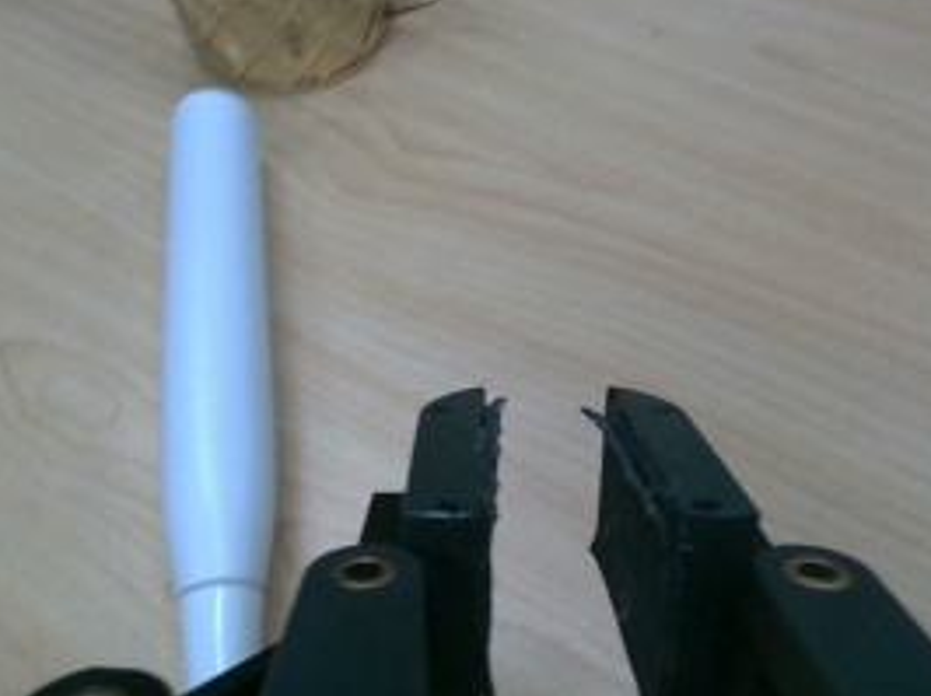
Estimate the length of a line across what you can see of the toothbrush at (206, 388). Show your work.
True size ≈ 2.4 cm
Endpoints: (162, 388), (271, 388)
Size in the image = 271 - 162 = 109 px
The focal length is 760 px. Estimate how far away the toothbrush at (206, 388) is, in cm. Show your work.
Depth = focal length · true size / size in the image = 760 · 2.4 / 109 = 16.7 cm
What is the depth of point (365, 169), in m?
0.23
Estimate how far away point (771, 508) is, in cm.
16.6
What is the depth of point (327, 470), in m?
0.18
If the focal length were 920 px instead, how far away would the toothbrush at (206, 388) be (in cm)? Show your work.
Depth = focal length · true size / size in the image = 920 · 2.4 / 109 = 20.3 cm
